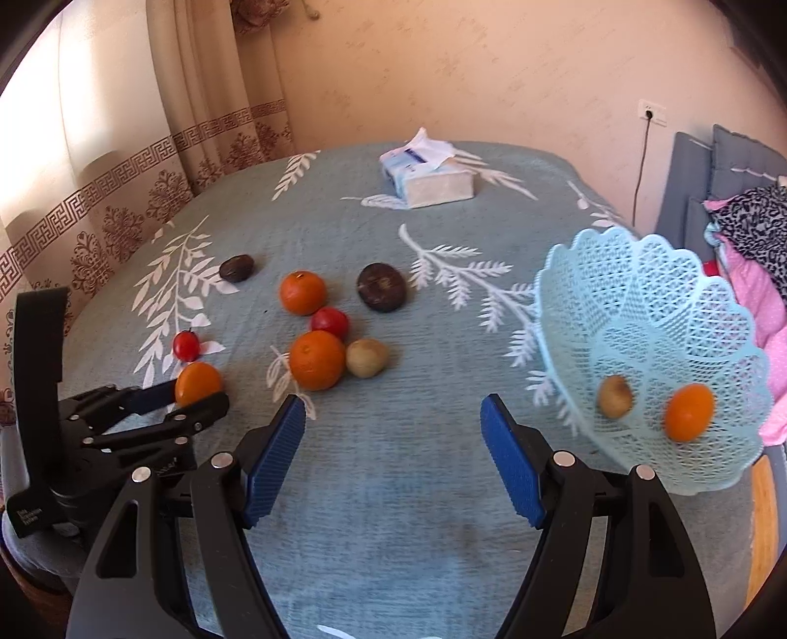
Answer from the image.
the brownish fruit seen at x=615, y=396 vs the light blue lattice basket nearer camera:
The brownish fruit.
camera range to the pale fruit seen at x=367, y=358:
19.1 cm.
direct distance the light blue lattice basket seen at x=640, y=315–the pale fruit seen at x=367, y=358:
23.2 cm.
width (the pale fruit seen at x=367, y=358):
3.0 cm.
